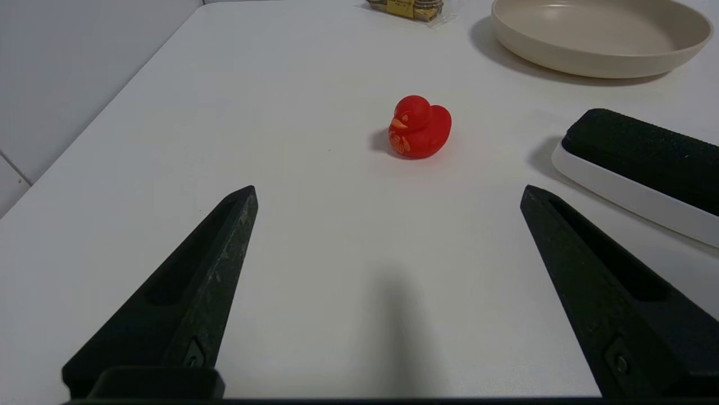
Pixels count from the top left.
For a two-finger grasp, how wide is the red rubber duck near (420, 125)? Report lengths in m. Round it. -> About 0.04 metres across.
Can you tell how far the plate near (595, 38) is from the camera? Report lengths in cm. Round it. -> Depth: 40 centimetres.
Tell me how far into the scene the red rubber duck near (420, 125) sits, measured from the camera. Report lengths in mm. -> Somewhere near 253 millimetres.
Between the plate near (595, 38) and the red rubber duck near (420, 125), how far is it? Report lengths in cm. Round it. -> About 30 centimetres apart.
